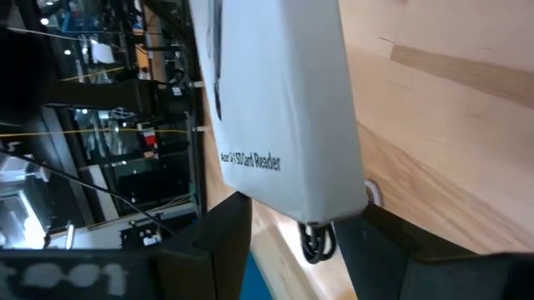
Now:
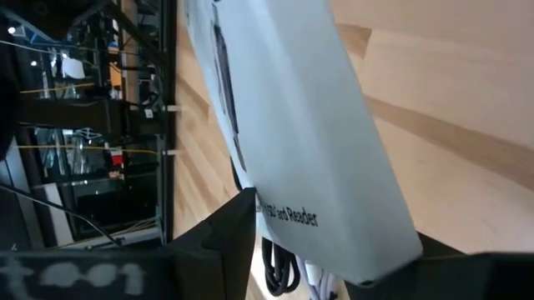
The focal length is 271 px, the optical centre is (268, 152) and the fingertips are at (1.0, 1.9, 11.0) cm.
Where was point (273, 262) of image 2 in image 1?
[308, 231]
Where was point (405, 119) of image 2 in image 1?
[450, 69]
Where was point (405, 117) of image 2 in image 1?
[449, 66]
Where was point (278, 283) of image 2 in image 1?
[314, 251]
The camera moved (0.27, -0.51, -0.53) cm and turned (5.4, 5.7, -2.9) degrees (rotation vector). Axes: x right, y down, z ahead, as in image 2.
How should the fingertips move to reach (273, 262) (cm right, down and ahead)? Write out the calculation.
Same point in image 1: (308, 231)
Lens distortion: small
Without the rotation = (308, 231) rotated by (-5.4, -5.7, 2.9) degrees = (277, 260)
Disparity in x = 277 − 273 = 4 px, too small to triangulate
Depth ≈ 23.1 cm
Right of the camera = (x − centre x) × depth ÷ focal length = (273 − 268) × 23.1 ÷ 271 = 0.4 cm
Down from the camera = (y − centre y) × depth ÷ focal length = (262 − 152) × 23.1 ÷ 271 = 9.4 cm
Offset = (right, down, depth) − fingertips = (0.4, 9.4, 23.1) − (1.0, 1.9, 11.0) = (-0.6, 7.5, 12.1) cm
Between the fingers? no
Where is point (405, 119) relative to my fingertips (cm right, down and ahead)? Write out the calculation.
Same point in image 1: (450, 69)
Lens distortion: small
Without the rotation = (450, 69) rotated by (-5.4, -5.7, 2.9) degrees = (413, 108)
Disparity in y = 108 − 119 = -11 px
Pixels from centre = 108 − 152 = -44 px
Depth = (focal length × move down − pixels from centre × move ahead) ÷ disparity = (271 × (-0.51) − (-44) × (-0.53)) ÷ (-11) = (-138.21 − 23.32) ÷ (-11) = -161.53 ÷ (-11) = 14.7 cm
Right of the camera = (x − centre x) × depth ÷ focal length = (405 − 268) × 14.7 ÷ 271 = 7.4 cm
Down from the camera = (y − centre y) × depth ÷ focal length = (119 − 152) × 14.7 ÷ 271 = -1.8 cm
Offset = (right, down, depth) − fingertips = (7.4, -1.8, 14.7) − (1.0, 1.9, 11.0) = (6.4, -3.7, 3.7) cm
Between the fingers? no
